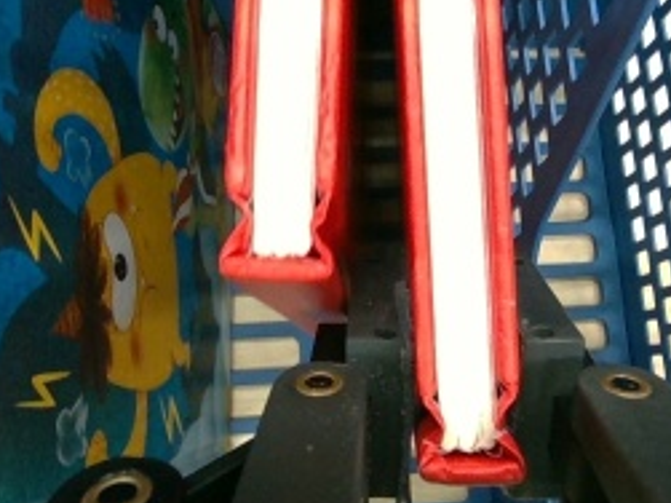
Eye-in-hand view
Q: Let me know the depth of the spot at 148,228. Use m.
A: 0.206 m
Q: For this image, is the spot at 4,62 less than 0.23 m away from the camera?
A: yes
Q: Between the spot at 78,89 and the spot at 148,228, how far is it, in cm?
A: 5.5 cm
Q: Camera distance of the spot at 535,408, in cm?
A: 7.9 cm
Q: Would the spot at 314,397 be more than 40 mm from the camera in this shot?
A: yes
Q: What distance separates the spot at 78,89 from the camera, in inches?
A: 6.5 in
